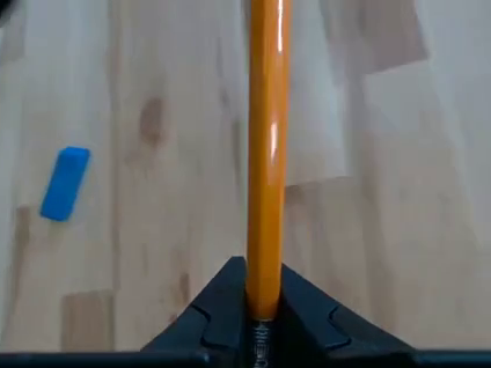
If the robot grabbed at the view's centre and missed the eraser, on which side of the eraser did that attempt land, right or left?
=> Right
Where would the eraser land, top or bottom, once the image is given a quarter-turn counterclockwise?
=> Bottom
